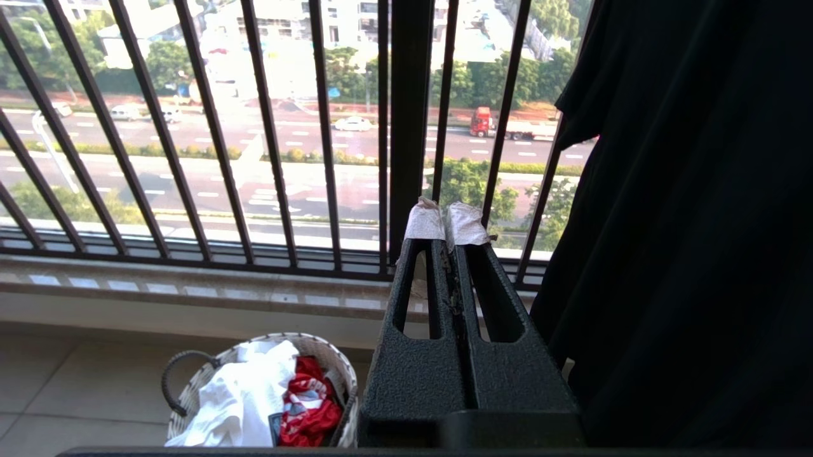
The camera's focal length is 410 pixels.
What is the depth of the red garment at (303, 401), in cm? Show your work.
Physical size ≈ 8.2 cm
Endpoints: (283, 399), (338, 406)
Apparent size = √((338 - 283)² + (406 - 399)²) = 55 px
Distance = focal length · physical size / apparent size = 410 · 8.2 / 55 = 61.1 cm
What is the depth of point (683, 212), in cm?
35.7
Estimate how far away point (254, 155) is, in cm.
103.6
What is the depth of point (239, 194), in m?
1.11
